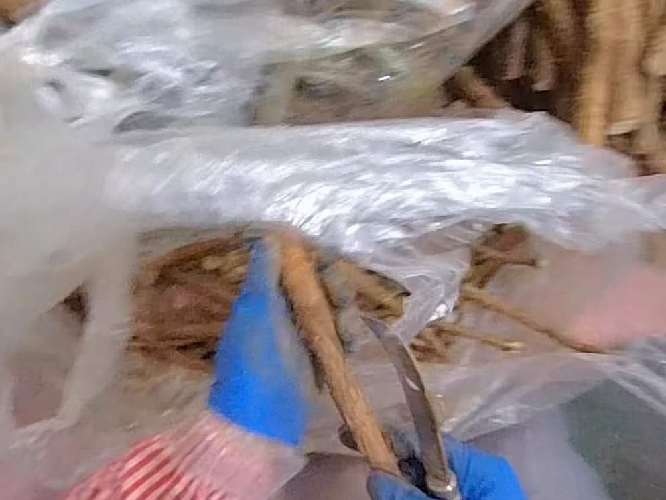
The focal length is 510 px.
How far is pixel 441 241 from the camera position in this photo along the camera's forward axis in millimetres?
265

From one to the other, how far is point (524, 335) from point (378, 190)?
0.29 metres

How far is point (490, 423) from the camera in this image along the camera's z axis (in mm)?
460

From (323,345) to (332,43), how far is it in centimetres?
22.7

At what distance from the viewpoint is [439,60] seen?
0.44m

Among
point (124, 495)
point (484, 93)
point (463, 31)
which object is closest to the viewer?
point (124, 495)

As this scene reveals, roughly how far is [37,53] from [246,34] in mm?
138

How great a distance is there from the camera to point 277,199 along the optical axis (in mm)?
239

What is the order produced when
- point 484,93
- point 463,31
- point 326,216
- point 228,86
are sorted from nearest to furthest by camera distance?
point 326,216 < point 228,86 < point 463,31 < point 484,93

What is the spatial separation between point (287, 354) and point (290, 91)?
0.22m

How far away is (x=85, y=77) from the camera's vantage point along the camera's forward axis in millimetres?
335

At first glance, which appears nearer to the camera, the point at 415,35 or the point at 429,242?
the point at 429,242

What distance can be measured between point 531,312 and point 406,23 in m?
0.28

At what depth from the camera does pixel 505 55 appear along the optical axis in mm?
505

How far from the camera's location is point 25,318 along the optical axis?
42.6 cm

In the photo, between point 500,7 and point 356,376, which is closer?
point 356,376

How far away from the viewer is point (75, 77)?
334 millimetres

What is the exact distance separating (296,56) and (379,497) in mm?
310

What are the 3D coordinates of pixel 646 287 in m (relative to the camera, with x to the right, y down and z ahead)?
(0.310, 0.037, 0.501)

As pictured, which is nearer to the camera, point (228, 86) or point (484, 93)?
point (228, 86)

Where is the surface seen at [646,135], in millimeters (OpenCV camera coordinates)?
(277, -102, 448)

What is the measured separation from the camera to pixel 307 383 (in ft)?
1.07

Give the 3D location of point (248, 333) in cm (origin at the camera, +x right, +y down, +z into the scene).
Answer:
(-5.0, 4.9, 30.0)
